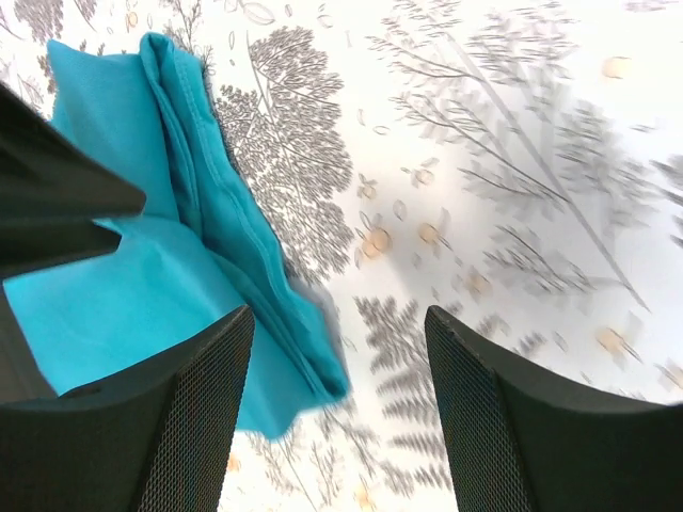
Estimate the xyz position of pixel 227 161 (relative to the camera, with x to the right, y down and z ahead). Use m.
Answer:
(-0.063, -0.055, 0.231)

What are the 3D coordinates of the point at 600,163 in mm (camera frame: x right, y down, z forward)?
(102, -38, 163)

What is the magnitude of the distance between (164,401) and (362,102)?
0.164m

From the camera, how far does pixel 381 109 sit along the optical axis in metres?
0.196

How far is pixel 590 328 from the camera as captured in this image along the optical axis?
17.6 centimetres

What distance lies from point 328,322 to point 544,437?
17.3 centimetres

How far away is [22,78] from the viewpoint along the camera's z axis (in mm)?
305

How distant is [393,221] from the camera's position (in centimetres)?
20.4

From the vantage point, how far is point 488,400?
0.086 meters

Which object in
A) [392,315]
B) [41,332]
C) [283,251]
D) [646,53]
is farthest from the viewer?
[41,332]

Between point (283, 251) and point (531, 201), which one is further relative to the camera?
point (283, 251)

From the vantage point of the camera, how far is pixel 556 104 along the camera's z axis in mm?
166

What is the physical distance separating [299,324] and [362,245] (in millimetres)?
54

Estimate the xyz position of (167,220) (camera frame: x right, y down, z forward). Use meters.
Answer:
(-0.084, -0.020, 0.202)

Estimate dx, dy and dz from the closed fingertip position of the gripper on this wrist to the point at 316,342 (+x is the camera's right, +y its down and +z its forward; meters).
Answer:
(-0.012, 0.025, 0.074)

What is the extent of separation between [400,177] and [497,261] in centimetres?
5.9

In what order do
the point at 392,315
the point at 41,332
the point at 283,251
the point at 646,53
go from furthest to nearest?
1. the point at 41,332
2. the point at 283,251
3. the point at 392,315
4. the point at 646,53

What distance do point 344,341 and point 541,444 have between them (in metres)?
0.169

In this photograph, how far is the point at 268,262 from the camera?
0.233 meters

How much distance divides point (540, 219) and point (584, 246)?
0.020 metres

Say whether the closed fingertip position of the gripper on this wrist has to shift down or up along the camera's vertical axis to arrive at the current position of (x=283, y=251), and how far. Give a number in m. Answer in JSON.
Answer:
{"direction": "up", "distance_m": 0.024}

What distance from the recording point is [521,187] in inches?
6.97

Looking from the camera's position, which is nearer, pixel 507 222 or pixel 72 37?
pixel 507 222

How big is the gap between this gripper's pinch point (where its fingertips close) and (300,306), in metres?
0.073

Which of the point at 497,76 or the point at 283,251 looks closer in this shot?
the point at 497,76

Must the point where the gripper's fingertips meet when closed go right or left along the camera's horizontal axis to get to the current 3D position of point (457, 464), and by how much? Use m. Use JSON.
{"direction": "right", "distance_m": 0.032}

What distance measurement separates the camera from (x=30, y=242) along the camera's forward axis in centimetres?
15.9
